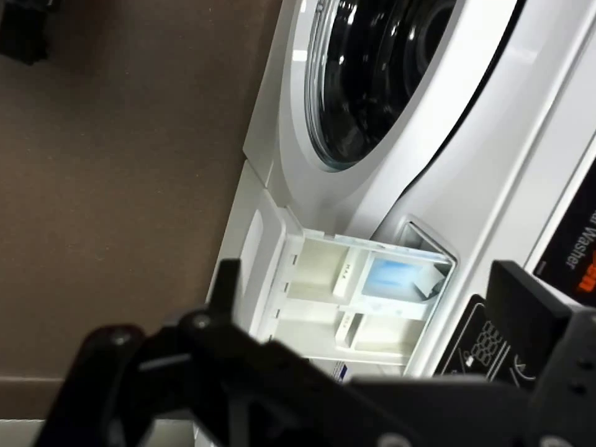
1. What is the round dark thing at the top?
It is the glass door of a washing machine.
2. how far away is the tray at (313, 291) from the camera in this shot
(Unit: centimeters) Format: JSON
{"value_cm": 41.3}
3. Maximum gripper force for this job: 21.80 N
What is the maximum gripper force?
The maximum gripper force is 21.80 N.
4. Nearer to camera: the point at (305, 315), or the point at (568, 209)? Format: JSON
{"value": "point at (568, 209)"}
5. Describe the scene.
A white front-loading washing machine appears sideways in the view, with its round dark glass door near the top. A compartmented drawer is pulled out, with some blue in one section. Black gripper parts cross the bottom of the picture, and a plain brown surface fills much of the left side.
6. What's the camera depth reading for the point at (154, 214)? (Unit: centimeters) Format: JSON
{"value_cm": 112.4}
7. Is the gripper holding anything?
No, nothing can be seen held in the gripper.
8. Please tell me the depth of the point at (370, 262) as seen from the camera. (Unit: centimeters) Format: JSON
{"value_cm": 39.9}
